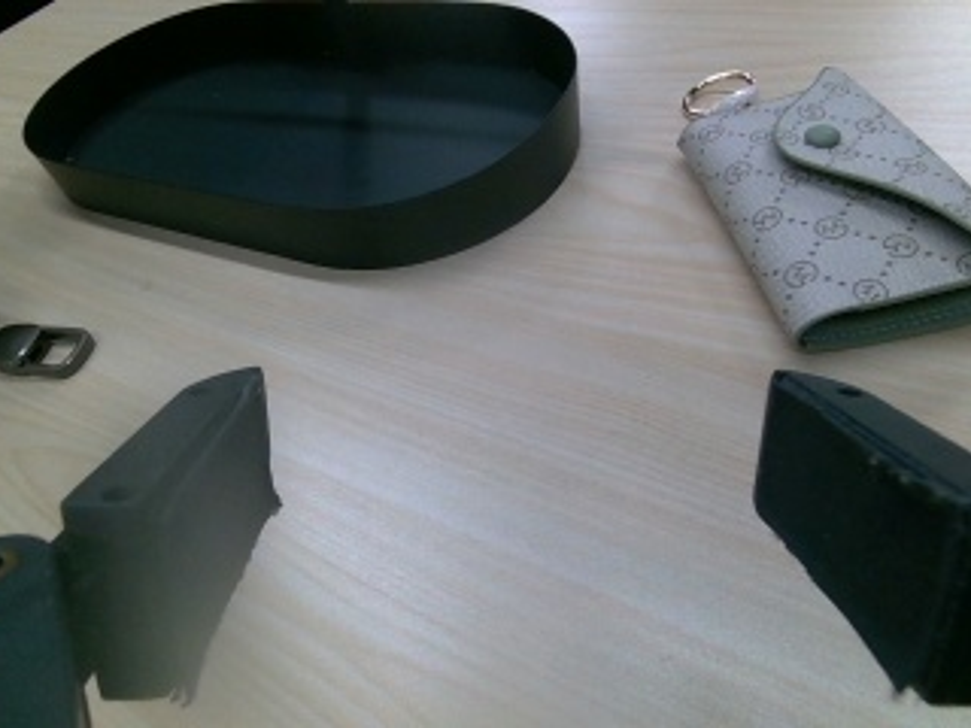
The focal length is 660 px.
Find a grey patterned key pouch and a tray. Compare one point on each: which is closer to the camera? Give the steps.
Grey patterned key pouch: at (887, 256), depth ≈ 18.0 cm
Tray: at (335, 134), depth ≈ 31.8 cm
Comparison: 18.0 < 31.8
Closer: grey patterned key pouch
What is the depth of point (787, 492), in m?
0.090
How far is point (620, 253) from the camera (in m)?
0.230
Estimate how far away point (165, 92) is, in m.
0.391
